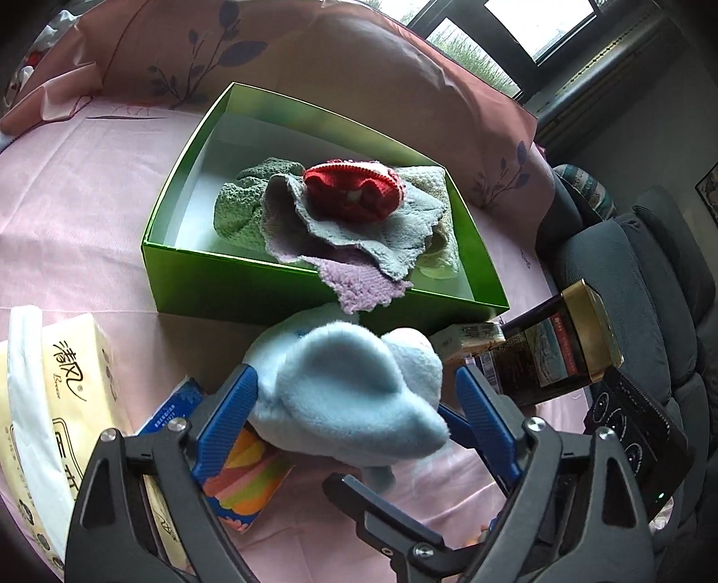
The camera is separated from pixel column 351, row 108 by 343 millimetres.
The camera is separated from the blue plush toy near column 346, row 395 by 101 millimetres.
The camera is separated from pixel column 313, row 92 by 311 millimetres.
